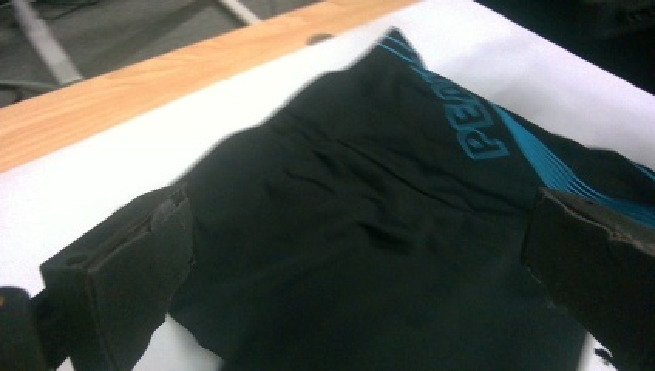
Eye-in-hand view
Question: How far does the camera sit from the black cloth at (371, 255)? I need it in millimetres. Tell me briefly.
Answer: The camera is 231 millimeters from the black cloth at (371, 255).

